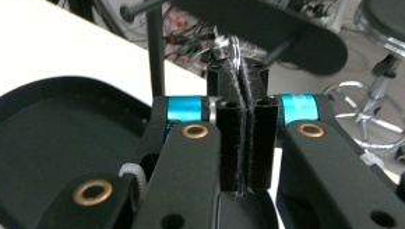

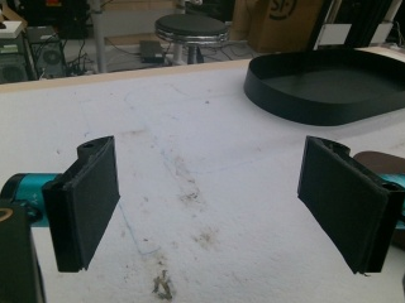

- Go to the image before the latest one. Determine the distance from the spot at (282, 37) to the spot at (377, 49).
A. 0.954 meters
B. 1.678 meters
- B
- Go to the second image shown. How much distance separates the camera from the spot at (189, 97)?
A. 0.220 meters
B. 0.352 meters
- B
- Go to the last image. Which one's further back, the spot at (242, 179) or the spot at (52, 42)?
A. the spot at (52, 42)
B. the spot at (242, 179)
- A
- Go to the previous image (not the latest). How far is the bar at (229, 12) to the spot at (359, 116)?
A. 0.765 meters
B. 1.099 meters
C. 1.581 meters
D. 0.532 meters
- B
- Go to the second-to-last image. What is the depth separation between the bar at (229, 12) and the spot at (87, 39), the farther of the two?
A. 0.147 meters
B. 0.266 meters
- B
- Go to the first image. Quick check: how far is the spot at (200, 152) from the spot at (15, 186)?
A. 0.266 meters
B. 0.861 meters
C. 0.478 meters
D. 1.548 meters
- A
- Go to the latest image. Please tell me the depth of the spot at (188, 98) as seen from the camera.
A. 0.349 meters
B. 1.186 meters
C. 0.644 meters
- A
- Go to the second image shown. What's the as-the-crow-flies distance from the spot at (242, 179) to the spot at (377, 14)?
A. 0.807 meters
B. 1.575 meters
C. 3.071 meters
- B
